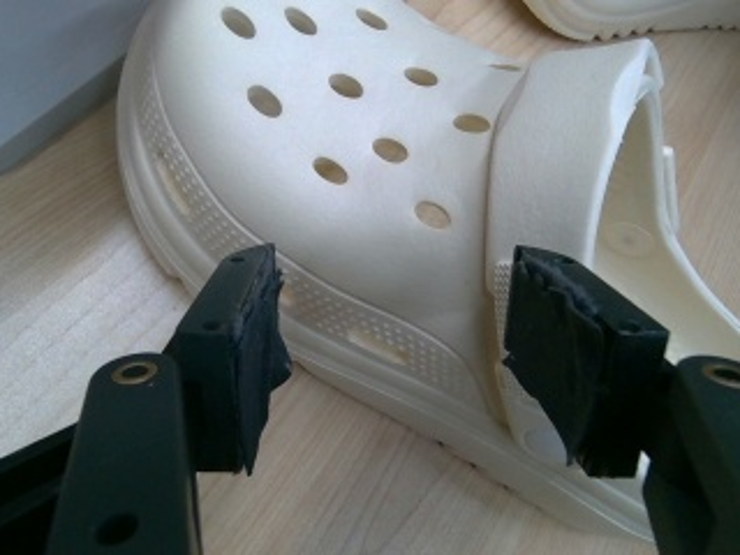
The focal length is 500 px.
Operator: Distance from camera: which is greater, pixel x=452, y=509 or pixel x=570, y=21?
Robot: pixel x=570, y=21
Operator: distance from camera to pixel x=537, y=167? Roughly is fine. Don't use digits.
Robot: ten centimetres
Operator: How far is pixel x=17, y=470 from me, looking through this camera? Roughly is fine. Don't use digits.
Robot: six centimetres
